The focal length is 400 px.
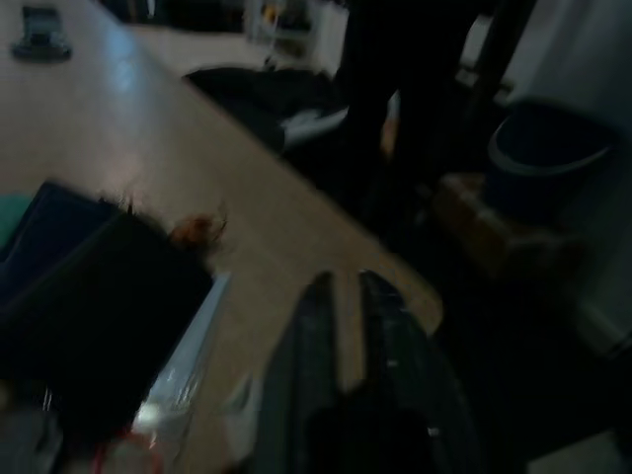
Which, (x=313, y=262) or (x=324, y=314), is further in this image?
(x=313, y=262)

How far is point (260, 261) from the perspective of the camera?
262mm

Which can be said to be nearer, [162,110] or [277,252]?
[277,252]

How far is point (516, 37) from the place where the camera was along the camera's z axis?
3.288ft

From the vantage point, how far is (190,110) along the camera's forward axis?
441mm

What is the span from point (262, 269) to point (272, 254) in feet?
0.052

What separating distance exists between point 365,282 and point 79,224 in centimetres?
18.9

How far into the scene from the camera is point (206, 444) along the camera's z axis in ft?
0.556

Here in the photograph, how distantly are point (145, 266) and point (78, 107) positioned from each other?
0.299m

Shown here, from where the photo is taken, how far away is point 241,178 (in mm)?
341

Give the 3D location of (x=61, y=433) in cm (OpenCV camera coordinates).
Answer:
(-10.3, 7.8, 15.9)

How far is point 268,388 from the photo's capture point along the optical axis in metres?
0.076

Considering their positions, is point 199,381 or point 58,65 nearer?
point 199,381

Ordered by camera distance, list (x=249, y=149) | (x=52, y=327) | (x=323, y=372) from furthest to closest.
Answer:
(x=249, y=149) > (x=52, y=327) > (x=323, y=372)

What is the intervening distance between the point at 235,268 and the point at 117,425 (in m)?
0.111

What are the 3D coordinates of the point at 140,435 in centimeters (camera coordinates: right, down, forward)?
(-7.5, 8.4, 16.8)

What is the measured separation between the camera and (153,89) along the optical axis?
0.477m

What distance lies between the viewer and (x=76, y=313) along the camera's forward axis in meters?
0.177

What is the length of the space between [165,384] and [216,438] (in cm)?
3.6

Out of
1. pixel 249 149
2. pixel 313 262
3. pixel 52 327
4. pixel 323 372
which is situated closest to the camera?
pixel 323 372

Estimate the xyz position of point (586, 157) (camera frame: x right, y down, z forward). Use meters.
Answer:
(0.657, -0.202, 0.949)

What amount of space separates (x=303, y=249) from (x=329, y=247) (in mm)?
19

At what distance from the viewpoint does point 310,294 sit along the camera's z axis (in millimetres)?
96
